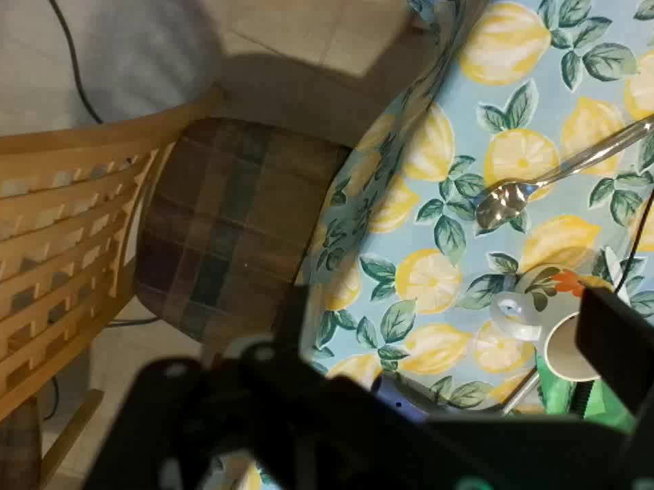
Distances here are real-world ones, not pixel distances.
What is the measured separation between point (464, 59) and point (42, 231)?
0.490 metres

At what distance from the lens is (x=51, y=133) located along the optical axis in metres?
0.511

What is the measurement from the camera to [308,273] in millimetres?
718

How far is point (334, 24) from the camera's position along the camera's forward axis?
109.4 cm

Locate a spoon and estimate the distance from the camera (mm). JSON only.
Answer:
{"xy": [503, 203], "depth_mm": 500}

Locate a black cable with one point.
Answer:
[646, 203]

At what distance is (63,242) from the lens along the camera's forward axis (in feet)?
2.093

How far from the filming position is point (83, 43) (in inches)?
44.24

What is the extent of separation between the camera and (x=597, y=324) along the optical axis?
0.144 meters

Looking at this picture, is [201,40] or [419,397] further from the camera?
[201,40]

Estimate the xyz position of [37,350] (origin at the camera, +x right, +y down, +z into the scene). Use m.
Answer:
(-0.373, 0.136, 0.668)

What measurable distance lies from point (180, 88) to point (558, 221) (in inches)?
36.34

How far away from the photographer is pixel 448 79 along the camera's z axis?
0.475 meters

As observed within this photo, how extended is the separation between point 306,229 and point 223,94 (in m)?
0.479

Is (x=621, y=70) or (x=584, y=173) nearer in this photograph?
(x=621, y=70)

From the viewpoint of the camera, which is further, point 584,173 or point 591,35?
point 584,173

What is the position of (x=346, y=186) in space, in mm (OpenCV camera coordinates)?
(28, -82, 706)

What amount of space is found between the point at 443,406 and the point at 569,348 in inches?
6.92

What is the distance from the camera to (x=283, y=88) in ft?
3.770
